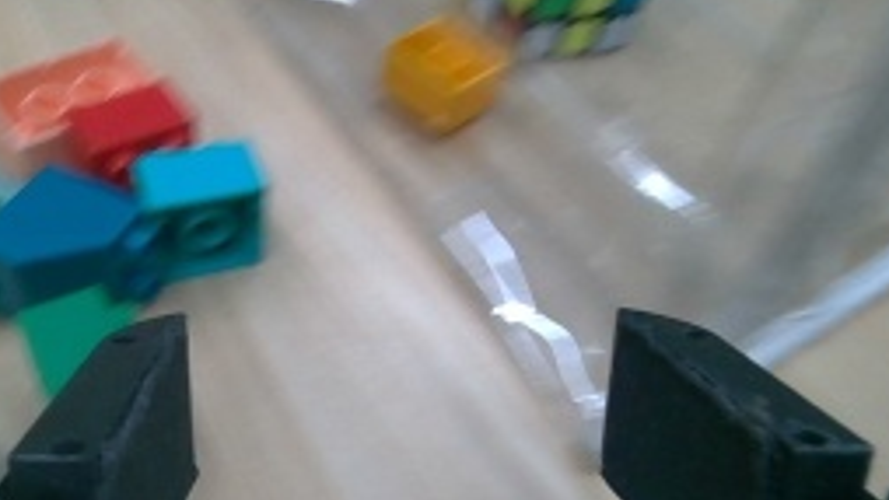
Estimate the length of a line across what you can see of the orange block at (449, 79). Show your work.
Physical size ≈ 3.7 cm
Edges: (416, 29), (474, 116)
Size in the image = √((474 - 416)² + (116 - 29)²) = 105 px
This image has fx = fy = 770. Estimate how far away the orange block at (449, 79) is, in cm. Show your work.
Distance = focal length × physical size / size in the image = 770 × 3.7 / 105 = 27.1 cm
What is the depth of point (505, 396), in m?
0.210
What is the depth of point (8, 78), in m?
0.223
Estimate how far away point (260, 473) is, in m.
0.188
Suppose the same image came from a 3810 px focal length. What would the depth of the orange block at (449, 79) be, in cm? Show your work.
Distance = focal length × physical size / size in the image = 3810 × 3.7 / 105 = 134.3 cm
